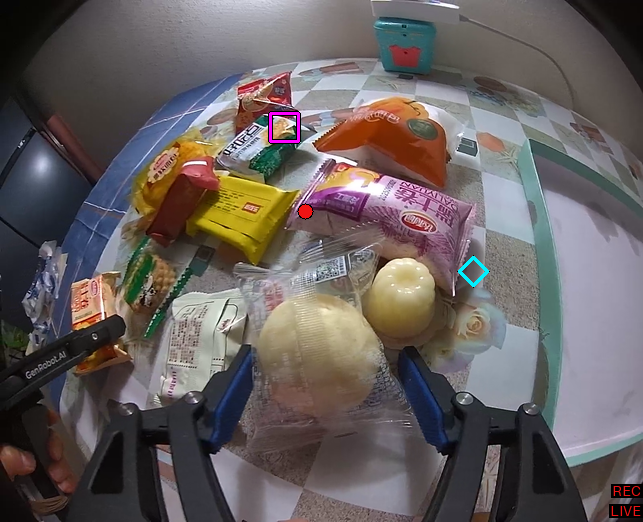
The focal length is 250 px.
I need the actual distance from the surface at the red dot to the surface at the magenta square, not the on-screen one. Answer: distance from the surface at the red dot to the surface at the magenta square is roughly 103 mm
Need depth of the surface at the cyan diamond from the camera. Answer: Measured from the camera, the surface at the cyan diamond is 133 mm away.
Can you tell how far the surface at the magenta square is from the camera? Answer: The surface at the magenta square sits 176 mm from the camera.
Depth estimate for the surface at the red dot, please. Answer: Relative to the camera, the surface at the red dot sits at a depth of 134 mm.
